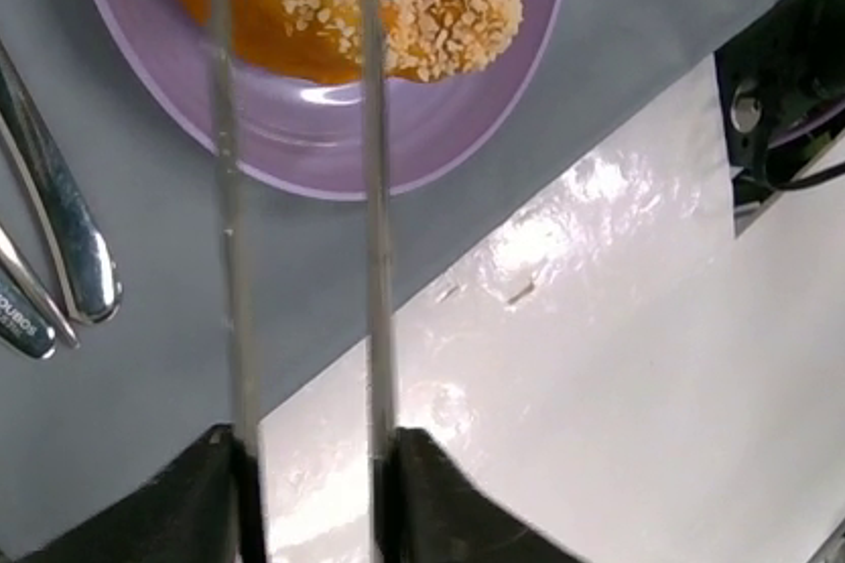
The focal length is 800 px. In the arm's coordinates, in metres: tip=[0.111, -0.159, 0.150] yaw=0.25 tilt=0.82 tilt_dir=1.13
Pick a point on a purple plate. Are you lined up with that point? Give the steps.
Purple plate: at (303, 149)
Going straight down, the gripper lands at: (87, 301)
Offset right in the image ~ 0.075 m
Offset up in the image ~ 0.047 m
Image right, in the arm's axes = (cos(yaw), sin(yaw)) = (cos(0.25), sin(0.25)) = (0.969, 0.247)
Image up, in the arm's axes = (-sin(yaw), cos(yaw)) = (-0.247, 0.969)
Move = offset right * image right + offset up * image up = 0.075 * (0.969, 0.247) + 0.047 * (-0.247, 0.969) = (0.061, 0.064) m
Goal = tip + move = (0.111, -0.159) + (0.061, 0.064) = (0.172, -0.095) m
Distance to move = sqrt(0.061**2 + 0.064**2) = 0.088 m
Lined up (within 0.02 m)? 0.088 >= 0.02, so no
